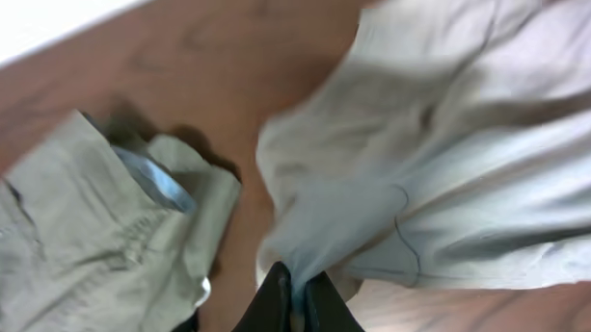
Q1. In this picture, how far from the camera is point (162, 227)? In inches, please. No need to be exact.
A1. Around 11 inches

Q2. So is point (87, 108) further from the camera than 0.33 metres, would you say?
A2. Yes

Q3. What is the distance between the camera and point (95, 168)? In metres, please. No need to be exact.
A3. Around 0.32 metres

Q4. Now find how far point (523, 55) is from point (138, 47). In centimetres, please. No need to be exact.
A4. Around 51 centimetres

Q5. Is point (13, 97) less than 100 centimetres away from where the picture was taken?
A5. Yes

